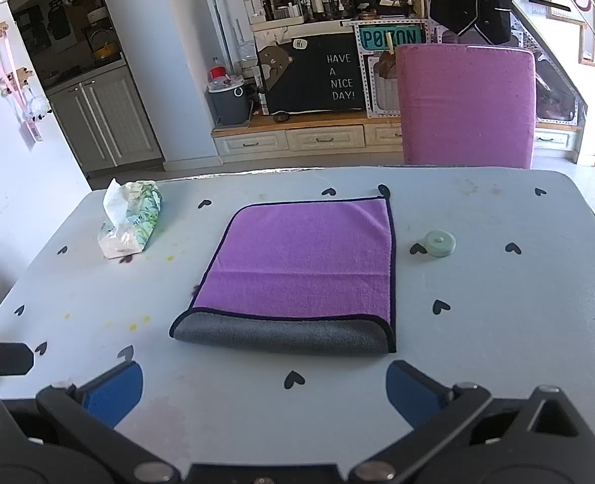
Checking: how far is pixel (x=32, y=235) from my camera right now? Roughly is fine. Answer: Looks like 45in.
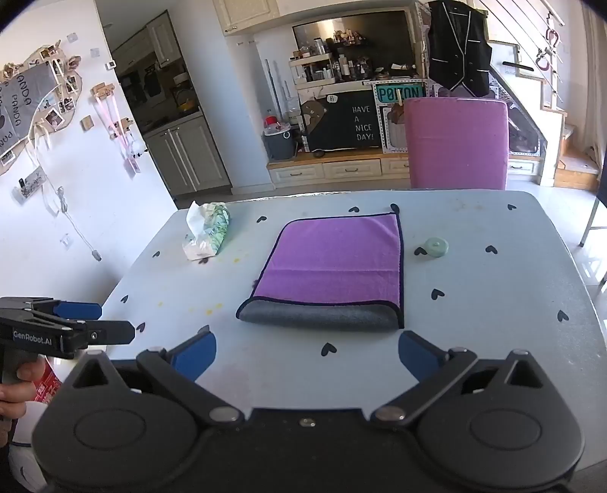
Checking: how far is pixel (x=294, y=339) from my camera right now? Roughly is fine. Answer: Looks like 19in.
